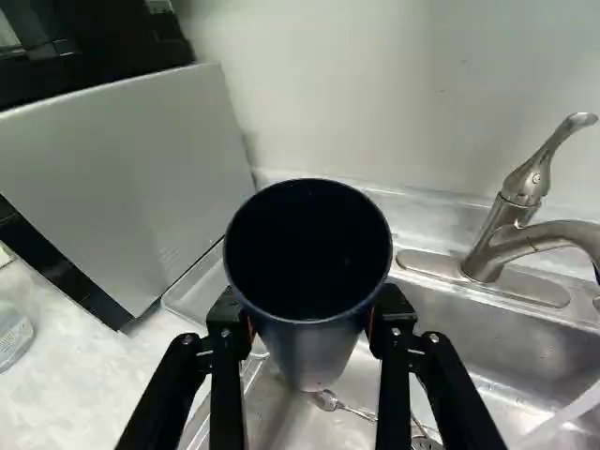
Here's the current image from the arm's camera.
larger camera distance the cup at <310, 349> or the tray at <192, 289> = The tray.
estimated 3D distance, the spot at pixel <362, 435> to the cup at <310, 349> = 44.1 cm.
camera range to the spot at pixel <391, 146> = 41.8 cm.
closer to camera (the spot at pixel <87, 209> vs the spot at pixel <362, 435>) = The spot at pixel <87, 209>.
